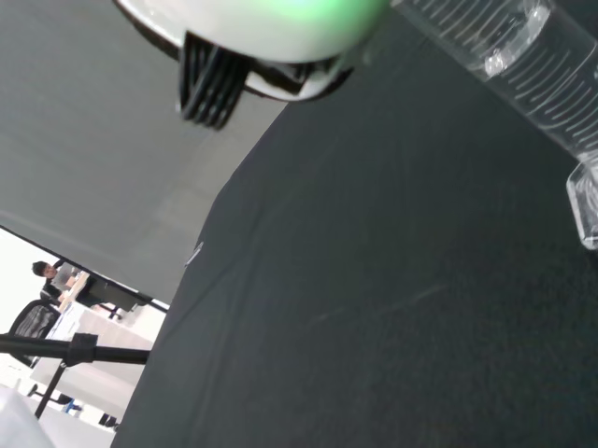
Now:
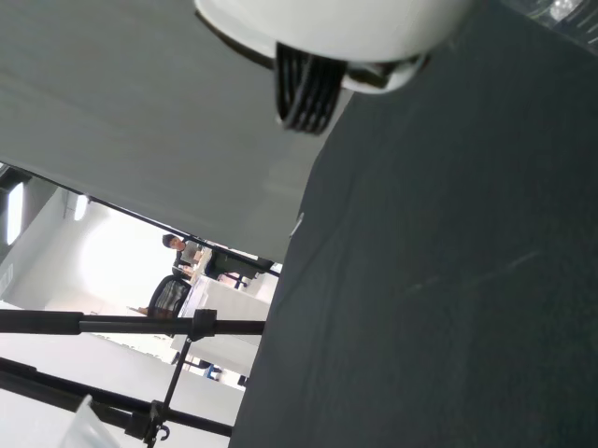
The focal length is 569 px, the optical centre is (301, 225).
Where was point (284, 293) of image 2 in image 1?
[175, 321]
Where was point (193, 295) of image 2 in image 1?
[63, 322]
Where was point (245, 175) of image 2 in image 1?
[138, 201]
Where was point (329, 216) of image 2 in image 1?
[231, 246]
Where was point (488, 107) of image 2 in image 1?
[399, 157]
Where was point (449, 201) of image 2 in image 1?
[359, 238]
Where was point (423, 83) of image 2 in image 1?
[337, 130]
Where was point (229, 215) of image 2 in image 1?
[115, 240]
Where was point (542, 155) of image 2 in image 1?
[448, 202]
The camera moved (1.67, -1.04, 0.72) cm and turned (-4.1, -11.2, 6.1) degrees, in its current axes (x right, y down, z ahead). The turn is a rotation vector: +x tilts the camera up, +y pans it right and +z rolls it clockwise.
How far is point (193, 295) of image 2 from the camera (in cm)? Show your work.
Same point in image 1: (63, 322)
Lens distortion: small
Corrected for the turn = (63, 322) rotated by (4.1, 11.2, -6.1) degrees = (195, 294)
Parallax in x = 195 − 193 = 2 px, too small to triangulate
Depth by eye ≈ 287.6 cm
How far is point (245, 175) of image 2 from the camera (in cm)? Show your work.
Same point in image 1: (138, 201)
Lens distortion: small
Corrected for the turn = (138, 201) rotated by (4.1, 11.2, -6.1) degrees = (249, 173)
Parallax in x = 249 − 245 = 4 px, too small to triangulate
Depth by eye ≈ 198.9 cm
